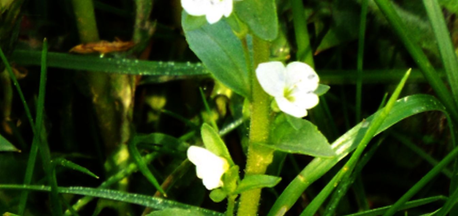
As the crow flies, the white flower seen at x=290, y=86 to the oval green leaf seen at x=219, y=52 is 1.2cm.
A ruler laid along the oval green leaf seen at x=219, y=52 would read about 1.1cm.
Of the two, the narrow grass leaf seen at x=110, y=64 and the white flower seen at x=290, y=86, the farther is the narrow grass leaf.
The z-distance from the camera to the oval green leaf seen at x=219, y=52 is 9.6cm.
